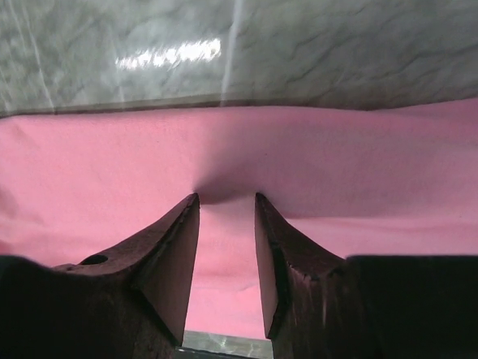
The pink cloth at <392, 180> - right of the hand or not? yep
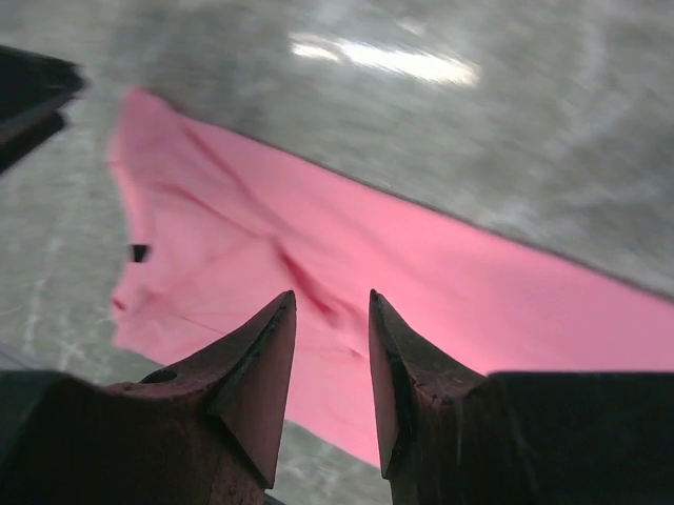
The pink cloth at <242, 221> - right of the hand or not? nope
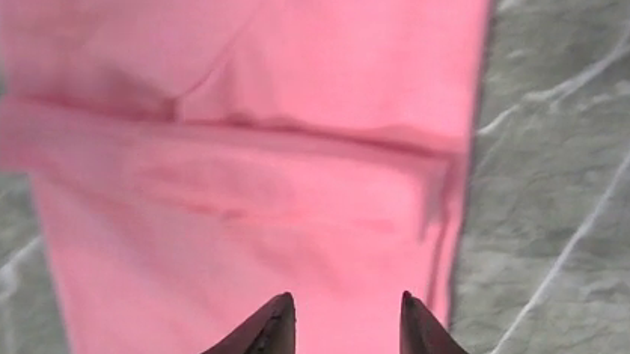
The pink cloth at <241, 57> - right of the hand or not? nope
